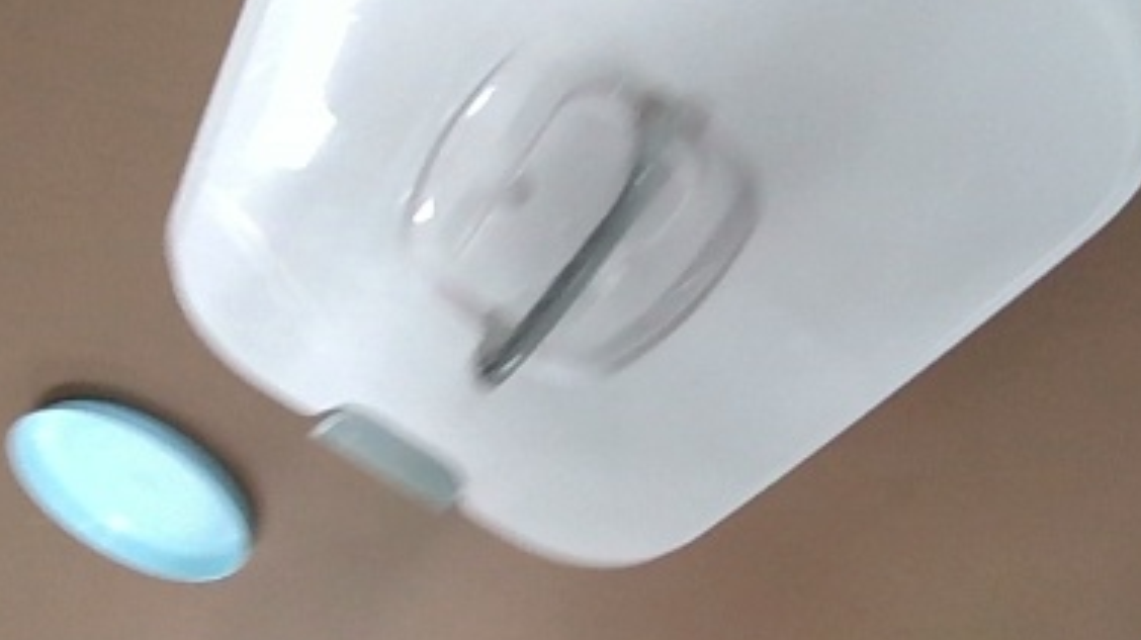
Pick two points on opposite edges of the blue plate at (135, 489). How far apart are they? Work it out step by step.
Real span: about 18.4 cm
Edge pixels: (17, 422), (247, 553)
Span in the image = sqrt((247 - 17)^2 + (553 - 422)^2) = 265 px
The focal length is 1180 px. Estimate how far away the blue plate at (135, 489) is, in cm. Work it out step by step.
Depth = focal length * real span / span in the image = 1180 * 18.4 / 265 = 81.9 cm
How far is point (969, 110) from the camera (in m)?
0.310
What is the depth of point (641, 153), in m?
0.348
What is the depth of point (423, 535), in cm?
79.6
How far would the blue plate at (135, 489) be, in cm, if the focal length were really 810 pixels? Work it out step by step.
Depth = focal length * real span / span in the image = 810 * 18.4 / 265 = 56.2 cm
